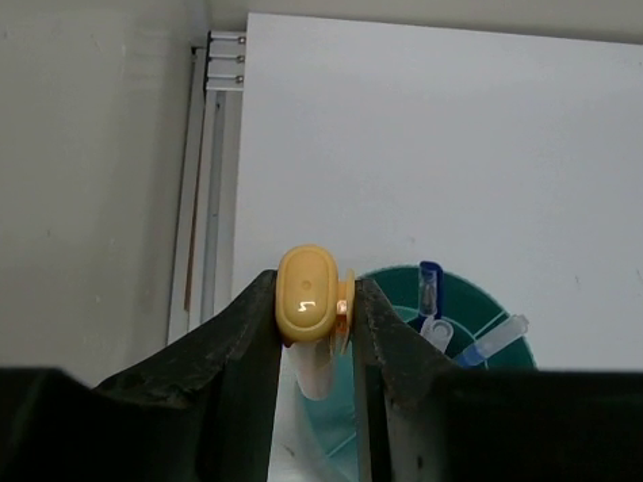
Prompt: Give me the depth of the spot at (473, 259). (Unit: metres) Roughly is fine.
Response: Looks like 0.47 metres.

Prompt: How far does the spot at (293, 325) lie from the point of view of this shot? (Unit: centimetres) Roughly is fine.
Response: The camera is 13 centimetres from the spot at (293, 325).

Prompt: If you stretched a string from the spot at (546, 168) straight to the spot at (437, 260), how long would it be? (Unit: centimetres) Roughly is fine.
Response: I'd say 17 centimetres.

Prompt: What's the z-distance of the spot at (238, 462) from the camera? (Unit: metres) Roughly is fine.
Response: Roughly 0.09 metres from the viewpoint.

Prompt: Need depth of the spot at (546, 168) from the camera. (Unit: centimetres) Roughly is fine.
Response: 53 centimetres from the camera.

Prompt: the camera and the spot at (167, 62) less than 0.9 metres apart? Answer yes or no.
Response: Yes

